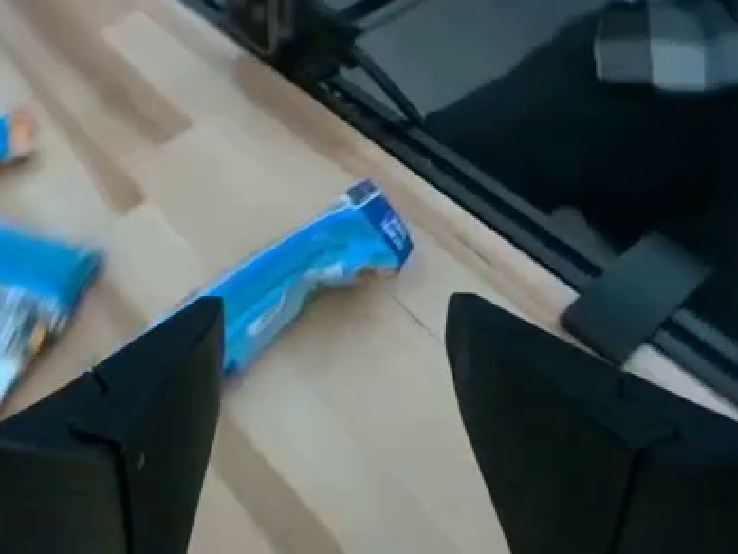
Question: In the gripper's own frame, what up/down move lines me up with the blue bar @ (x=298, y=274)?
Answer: Move the gripper 3.9 centimetres down.

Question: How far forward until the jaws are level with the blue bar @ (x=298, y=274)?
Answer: The blue bar @ (x=298, y=274): 10.6 centimetres.

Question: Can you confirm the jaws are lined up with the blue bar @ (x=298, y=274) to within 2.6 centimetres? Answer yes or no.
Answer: no

